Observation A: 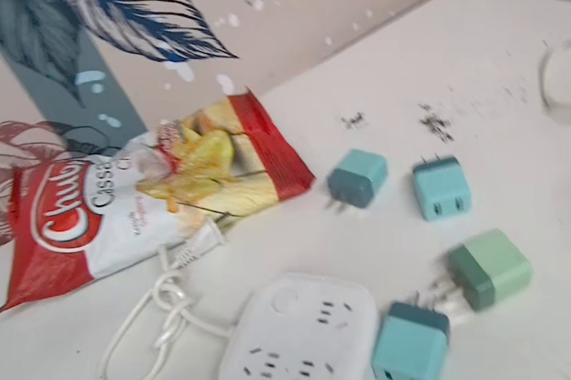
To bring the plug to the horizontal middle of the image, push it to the left.
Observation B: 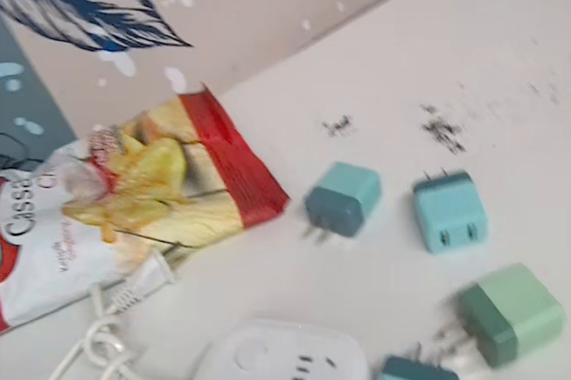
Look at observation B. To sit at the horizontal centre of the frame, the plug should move left.
